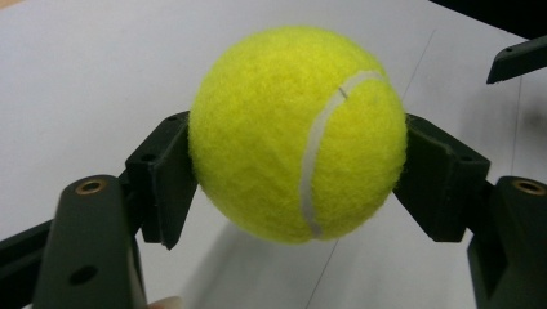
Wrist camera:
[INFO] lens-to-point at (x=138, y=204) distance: 76 millimetres
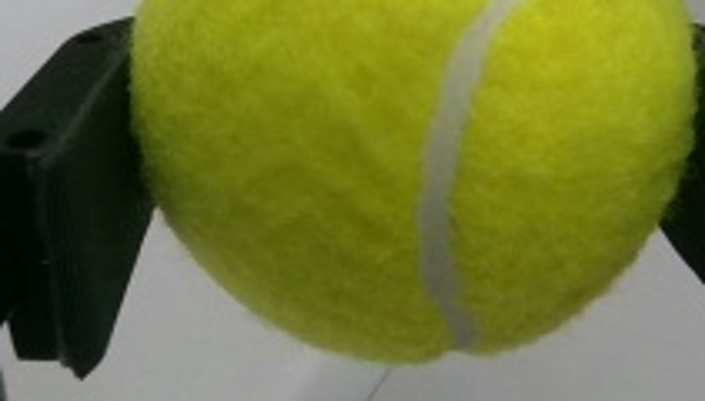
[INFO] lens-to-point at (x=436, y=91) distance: 70 millimetres
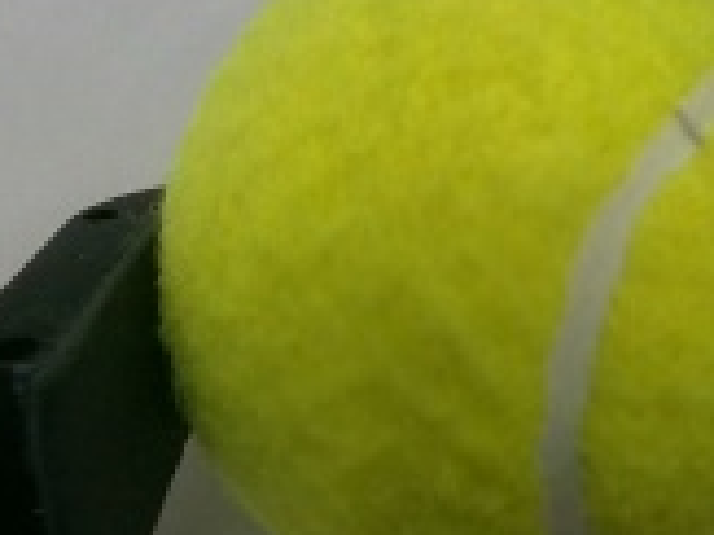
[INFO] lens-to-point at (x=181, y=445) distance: 105 millimetres
